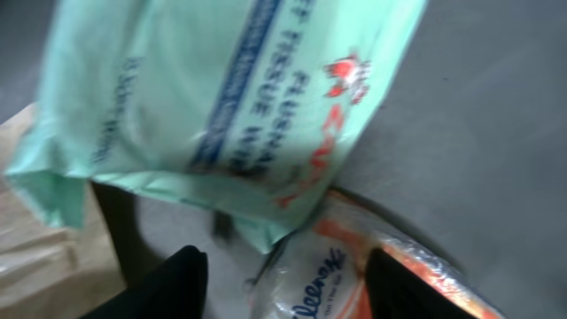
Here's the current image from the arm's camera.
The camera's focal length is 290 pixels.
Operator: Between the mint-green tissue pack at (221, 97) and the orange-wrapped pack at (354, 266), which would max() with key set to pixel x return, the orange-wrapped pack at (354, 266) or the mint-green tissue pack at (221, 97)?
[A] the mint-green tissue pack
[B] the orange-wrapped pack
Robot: B
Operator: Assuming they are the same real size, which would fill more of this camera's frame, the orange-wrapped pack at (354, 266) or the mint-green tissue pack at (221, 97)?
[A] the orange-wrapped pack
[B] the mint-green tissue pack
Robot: B
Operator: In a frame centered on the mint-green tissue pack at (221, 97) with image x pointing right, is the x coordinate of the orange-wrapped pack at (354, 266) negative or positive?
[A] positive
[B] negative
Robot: A
